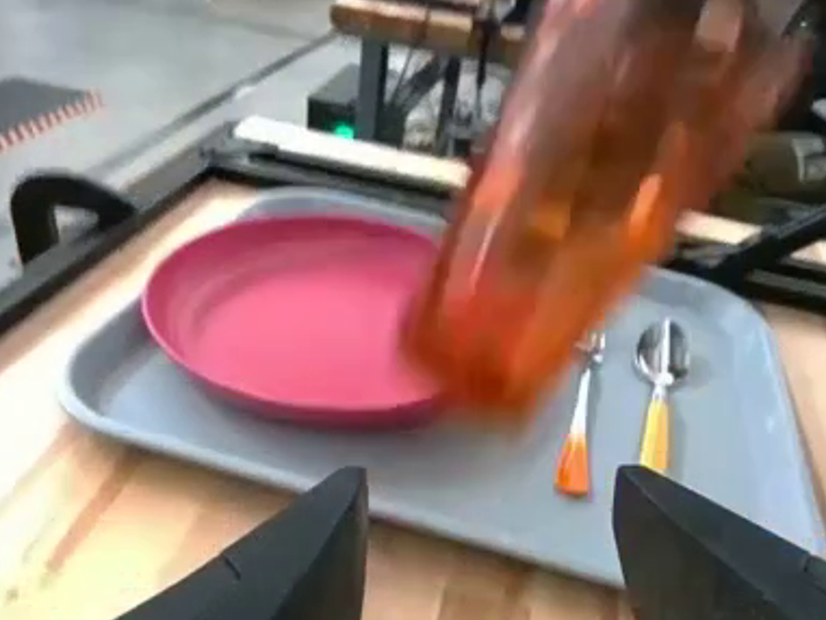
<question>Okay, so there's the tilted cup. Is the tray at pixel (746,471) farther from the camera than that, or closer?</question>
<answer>farther</answer>
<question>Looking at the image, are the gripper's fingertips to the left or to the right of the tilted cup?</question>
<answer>left</answer>
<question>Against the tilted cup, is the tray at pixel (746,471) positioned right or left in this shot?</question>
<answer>right</answer>
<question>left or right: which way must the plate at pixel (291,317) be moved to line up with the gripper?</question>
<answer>right</answer>
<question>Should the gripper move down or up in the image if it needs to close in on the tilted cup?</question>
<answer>up</answer>
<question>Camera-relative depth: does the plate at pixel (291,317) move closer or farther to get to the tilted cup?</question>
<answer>closer</answer>
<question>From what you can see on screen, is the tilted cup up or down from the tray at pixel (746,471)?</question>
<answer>up</answer>
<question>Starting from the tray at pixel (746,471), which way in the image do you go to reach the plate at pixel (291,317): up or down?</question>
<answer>up</answer>
